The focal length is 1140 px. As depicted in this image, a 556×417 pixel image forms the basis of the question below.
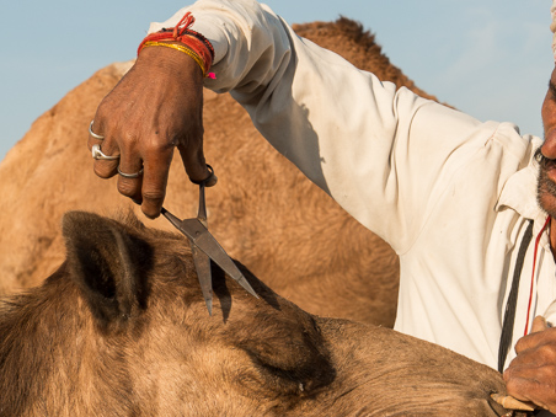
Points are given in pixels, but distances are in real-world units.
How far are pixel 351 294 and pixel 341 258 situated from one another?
0.17m

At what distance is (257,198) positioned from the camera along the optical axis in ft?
16.3

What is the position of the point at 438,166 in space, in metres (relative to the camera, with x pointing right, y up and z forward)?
(0.37, 0.10, 2.67)

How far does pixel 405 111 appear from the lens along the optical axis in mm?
2741

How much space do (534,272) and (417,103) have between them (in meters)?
0.52

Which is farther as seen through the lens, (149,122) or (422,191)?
(422,191)

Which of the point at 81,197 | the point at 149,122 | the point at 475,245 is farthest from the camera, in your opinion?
the point at 81,197

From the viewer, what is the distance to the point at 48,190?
5.15 m

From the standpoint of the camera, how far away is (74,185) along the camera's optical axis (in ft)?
16.7

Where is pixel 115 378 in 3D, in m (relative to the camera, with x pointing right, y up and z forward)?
(-0.31, -0.32, 2.12)

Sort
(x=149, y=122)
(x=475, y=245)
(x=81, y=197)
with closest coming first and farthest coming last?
(x=149, y=122) → (x=475, y=245) → (x=81, y=197)

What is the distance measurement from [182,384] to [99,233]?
13.1 inches

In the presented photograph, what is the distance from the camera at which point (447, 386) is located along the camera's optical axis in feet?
7.19

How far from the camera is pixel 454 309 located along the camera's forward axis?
8.31 feet

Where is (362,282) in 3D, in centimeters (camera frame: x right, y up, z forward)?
(36, -32, 494)

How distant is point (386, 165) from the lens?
2714mm

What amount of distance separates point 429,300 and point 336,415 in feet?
1.60

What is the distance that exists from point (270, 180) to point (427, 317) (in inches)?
95.8

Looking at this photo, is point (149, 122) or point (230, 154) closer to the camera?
point (149, 122)

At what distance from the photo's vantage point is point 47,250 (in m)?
5.15

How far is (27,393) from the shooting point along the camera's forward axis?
2.18 m

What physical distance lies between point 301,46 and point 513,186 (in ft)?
1.98
